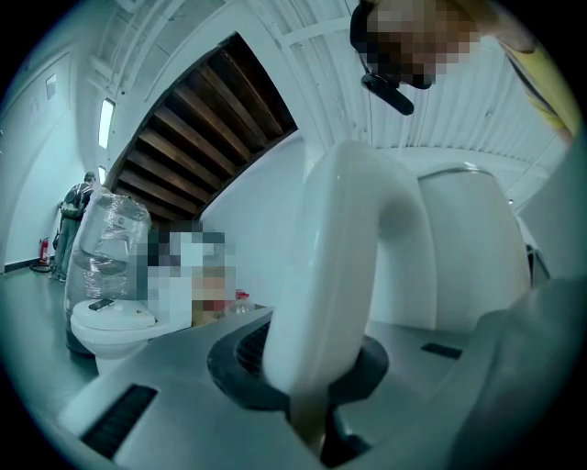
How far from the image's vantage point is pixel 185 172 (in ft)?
4.640

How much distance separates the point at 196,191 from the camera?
5.356 feet

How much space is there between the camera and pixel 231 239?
1547 millimetres

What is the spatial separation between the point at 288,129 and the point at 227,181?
1.063 m

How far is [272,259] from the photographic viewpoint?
1256mm

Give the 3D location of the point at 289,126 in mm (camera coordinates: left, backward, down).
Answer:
(47, -1526, -1427)

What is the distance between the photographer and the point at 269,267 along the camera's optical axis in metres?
1.247

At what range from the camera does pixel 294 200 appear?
4.411 feet

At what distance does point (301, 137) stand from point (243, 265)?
69.26 inches

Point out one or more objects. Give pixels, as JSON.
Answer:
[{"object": "white handle", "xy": [339, 275]}]

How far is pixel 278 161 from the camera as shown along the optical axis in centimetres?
163.6

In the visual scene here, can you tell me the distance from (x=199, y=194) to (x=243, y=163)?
747 mm

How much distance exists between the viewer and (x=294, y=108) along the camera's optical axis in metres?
1.157

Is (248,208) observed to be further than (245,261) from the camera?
Yes

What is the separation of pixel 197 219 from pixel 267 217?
1.439 meters

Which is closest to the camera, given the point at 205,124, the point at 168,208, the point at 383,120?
the point at 205,124

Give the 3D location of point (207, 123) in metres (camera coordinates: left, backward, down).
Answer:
(0.885, -1.067, -1.169)

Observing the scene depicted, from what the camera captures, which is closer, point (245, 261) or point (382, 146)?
point (245, 261)
